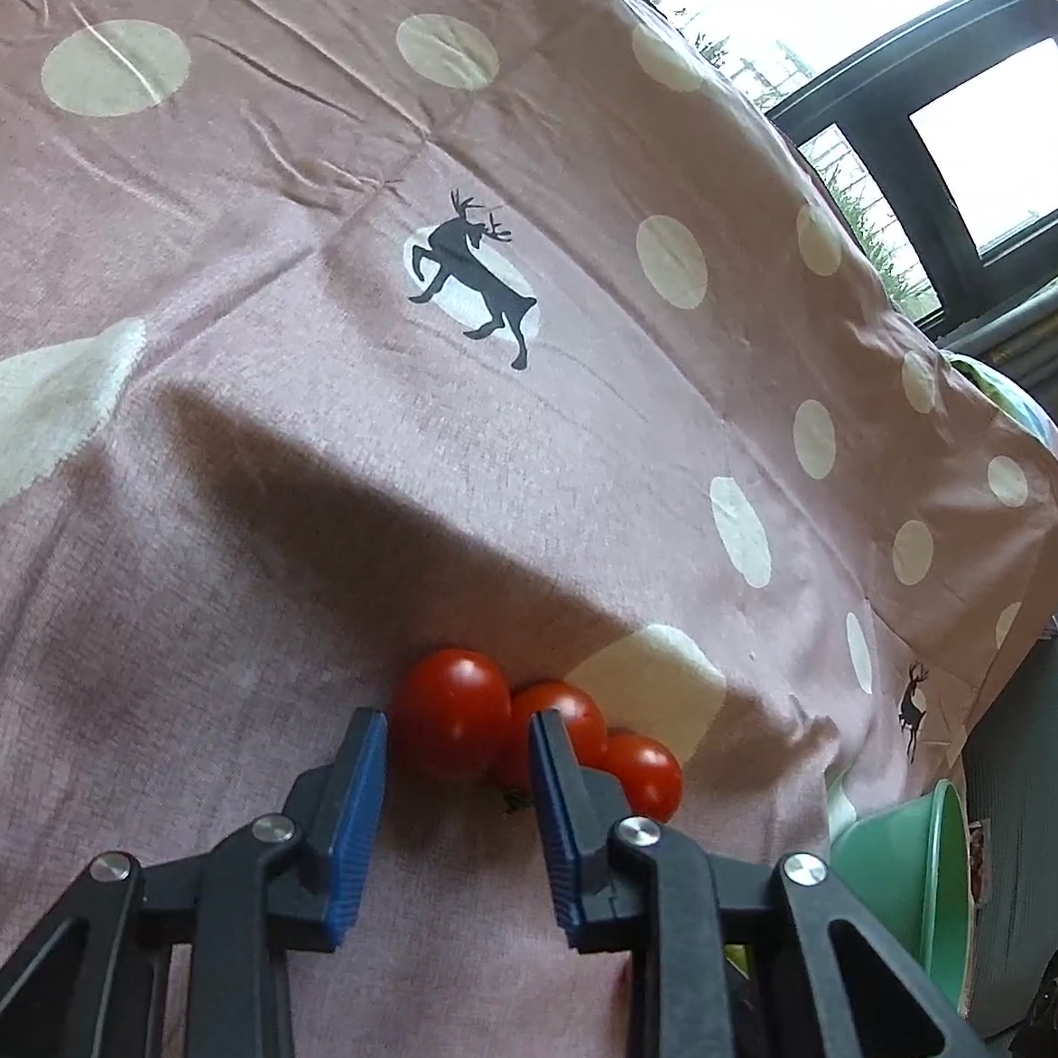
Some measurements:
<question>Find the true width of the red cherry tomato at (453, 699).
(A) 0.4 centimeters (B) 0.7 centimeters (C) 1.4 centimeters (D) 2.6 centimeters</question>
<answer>(D) 2.6 centimeters</answer>
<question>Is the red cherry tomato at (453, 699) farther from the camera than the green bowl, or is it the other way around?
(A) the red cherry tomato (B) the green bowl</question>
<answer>(B) the green bowl</answer>
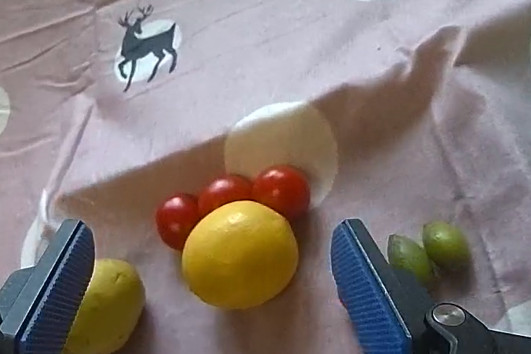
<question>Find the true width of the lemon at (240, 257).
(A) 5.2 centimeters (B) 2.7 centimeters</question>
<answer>(A) 5.2 centimeters</answer>
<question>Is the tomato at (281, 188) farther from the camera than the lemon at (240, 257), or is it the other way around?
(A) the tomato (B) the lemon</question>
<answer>(A) the tomato</answer>
